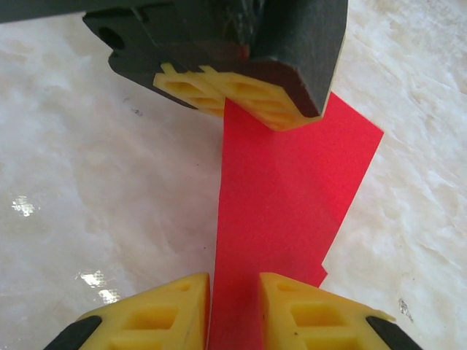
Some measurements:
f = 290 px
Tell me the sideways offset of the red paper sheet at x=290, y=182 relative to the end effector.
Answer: right: 27 millimeters
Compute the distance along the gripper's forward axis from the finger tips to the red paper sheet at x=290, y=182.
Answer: 57 millimeters
